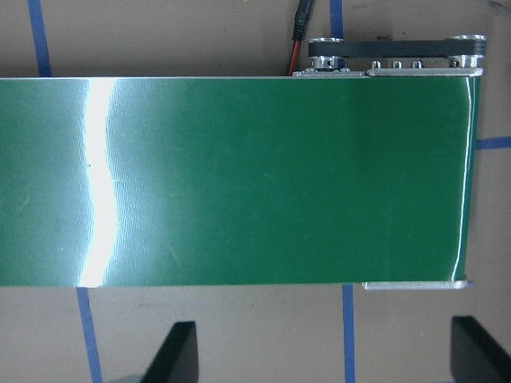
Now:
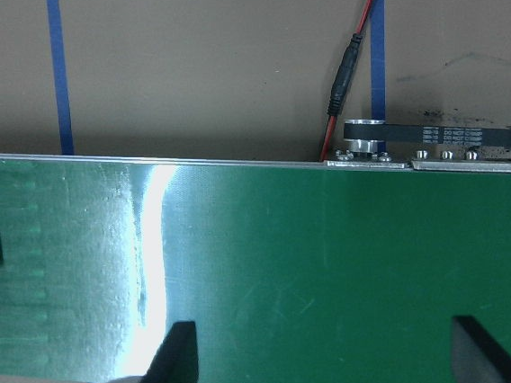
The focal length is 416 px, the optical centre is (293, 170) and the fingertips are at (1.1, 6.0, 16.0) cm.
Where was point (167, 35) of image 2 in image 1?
out of view
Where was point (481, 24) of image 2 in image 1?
out of view
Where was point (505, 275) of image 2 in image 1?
[446, 164]
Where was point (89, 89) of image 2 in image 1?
[65, 21]
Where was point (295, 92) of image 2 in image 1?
[262, 20]
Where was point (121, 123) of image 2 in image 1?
[97, 52]
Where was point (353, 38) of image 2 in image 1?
out of view
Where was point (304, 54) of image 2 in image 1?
out of view
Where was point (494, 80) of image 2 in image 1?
[435, 6]
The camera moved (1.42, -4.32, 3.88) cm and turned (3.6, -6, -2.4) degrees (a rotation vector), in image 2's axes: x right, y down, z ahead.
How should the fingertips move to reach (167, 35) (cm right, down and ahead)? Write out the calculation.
Same point in image 1: out of view, so can't triangulate
Estimated depth ≈ 31.1 cm
Right of the camera = (x - centre x) × depth / focal length = (167 - 293) × 31.1 / 416 = -9.4 cm
Down from the camera = (y - centre y) × depth / focal length = (35 - 170) × 31.1 / 416 = -10.1 cm
Offset = (right, down, depth) - fingertips = (-9.4, -10.1, 31.1) - (1.1, 6.0, 16.0) = (-10.5, -16.1, 15.1) cm
If I closed now, would that point be between the fingertips? no
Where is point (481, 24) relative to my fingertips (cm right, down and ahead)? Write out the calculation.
Same point in image 1: out of view, so can't triangulate
Estimated depth ≈ 29.2 cm
Right of the camera = (x - centre x) × depth / focal length = (481 - 293) × 29.2 / 416 = 13.2 cm
Down from the camera = (y - centre y) × depth / focal length = (24 - 170) × 29.2 / 416 = -10.2 cm
Offset = (right, down, depth) - fingertips = (13.2, -10.2, 29.2) - (1.1, 6.0, 16.0) = (12.1, -16.2, 13.2) cm
If I closed now, would that point be between the fingertips? no
